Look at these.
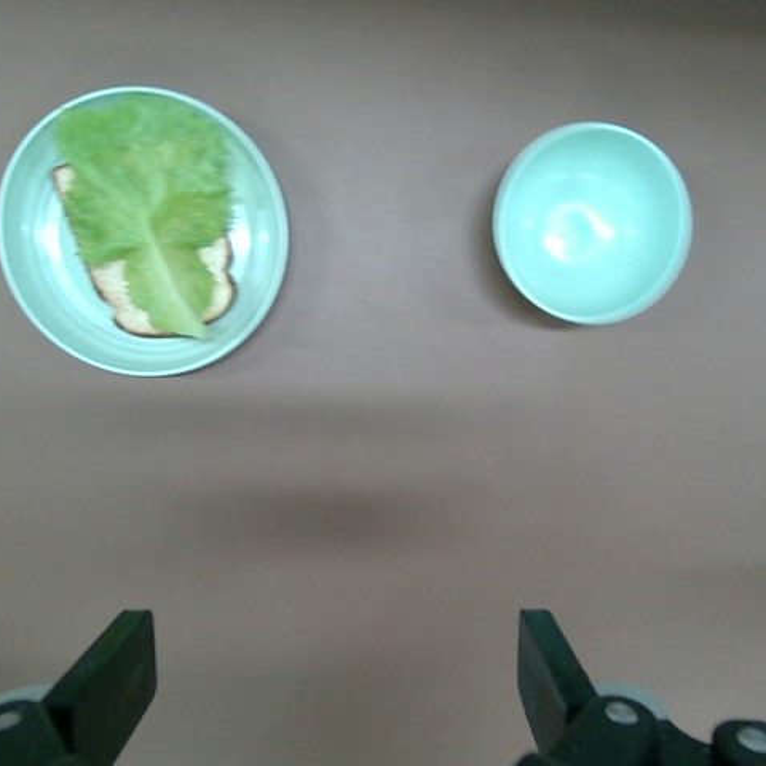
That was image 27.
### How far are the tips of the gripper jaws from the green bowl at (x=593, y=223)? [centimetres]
roughly 39.2 cm

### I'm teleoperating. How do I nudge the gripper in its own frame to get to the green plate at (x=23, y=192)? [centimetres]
left: 23.8 cm; up: 17.7 cm; forward: 28.1 cm

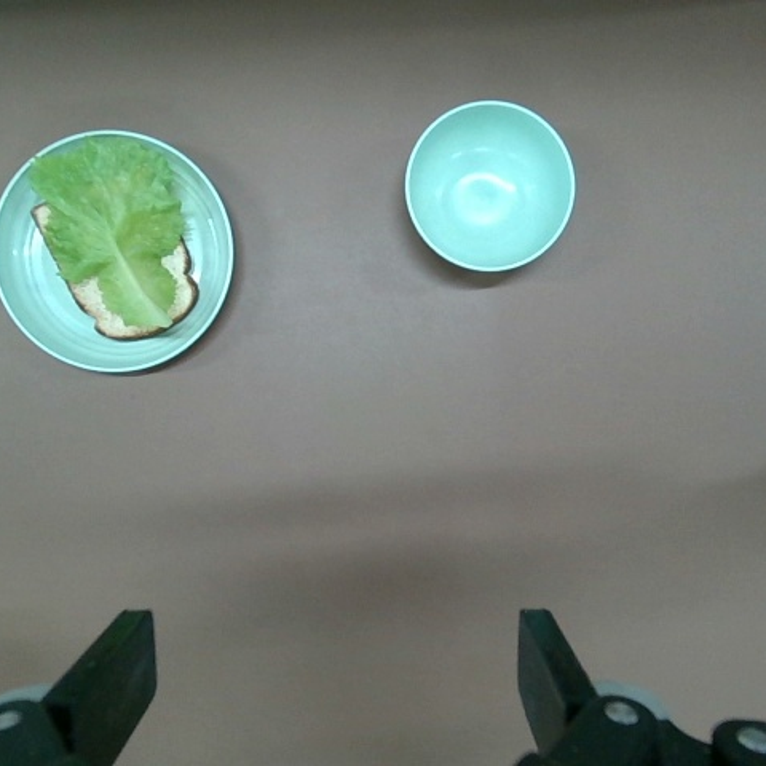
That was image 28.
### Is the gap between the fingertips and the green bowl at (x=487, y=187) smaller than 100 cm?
yes

